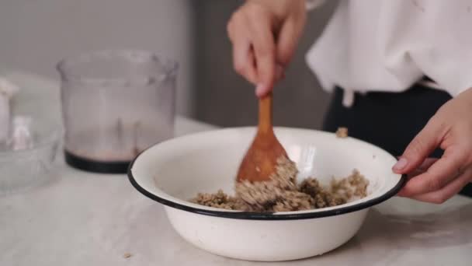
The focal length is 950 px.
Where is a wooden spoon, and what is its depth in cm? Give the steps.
Pixel: (262, 148)
Opposite edges: (255, 181), (271, 93)
Size in the image = √((271 - 255)² + (181 - 93)²) = 89 px
Physical size ≈ 10.4 cm
Depth = focal length × physical size / size in the image = 950 × 10.4 / 89 = 111.0 cm
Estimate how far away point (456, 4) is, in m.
1.137
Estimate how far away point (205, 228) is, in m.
0.976
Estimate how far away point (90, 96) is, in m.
1.306
